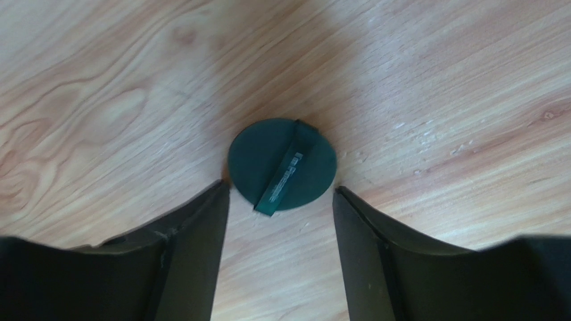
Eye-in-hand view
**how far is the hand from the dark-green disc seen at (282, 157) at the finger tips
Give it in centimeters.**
2.5 cm

